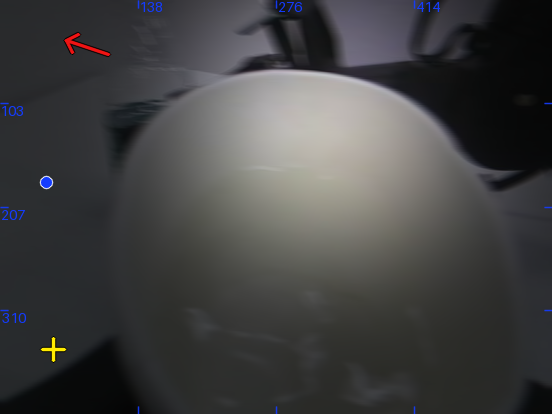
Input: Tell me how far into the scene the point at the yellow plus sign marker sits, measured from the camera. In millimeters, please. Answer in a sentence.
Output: Its depth is about 238 mm.
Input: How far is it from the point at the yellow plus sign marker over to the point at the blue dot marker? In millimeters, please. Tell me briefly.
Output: Roughly 191 mm.
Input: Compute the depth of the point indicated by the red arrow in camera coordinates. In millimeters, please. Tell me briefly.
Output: Close to 572 mm.
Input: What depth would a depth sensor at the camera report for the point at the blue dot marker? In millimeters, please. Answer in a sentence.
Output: I'd say 382 mm.
